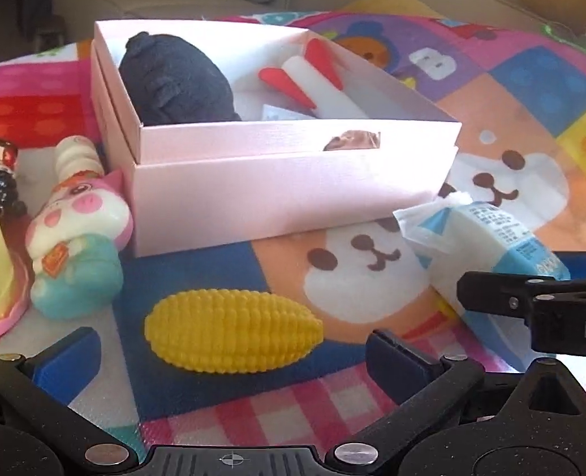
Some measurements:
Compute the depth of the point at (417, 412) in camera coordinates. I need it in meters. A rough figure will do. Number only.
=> 0.08
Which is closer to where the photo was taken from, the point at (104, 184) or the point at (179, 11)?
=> point at (104, 184)
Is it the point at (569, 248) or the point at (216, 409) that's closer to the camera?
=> point at (216, 409)
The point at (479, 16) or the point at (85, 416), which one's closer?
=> point at (85, 416)
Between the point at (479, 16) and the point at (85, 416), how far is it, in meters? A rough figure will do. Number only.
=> 1.17
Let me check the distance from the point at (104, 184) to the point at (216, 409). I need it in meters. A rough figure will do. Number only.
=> 0.10
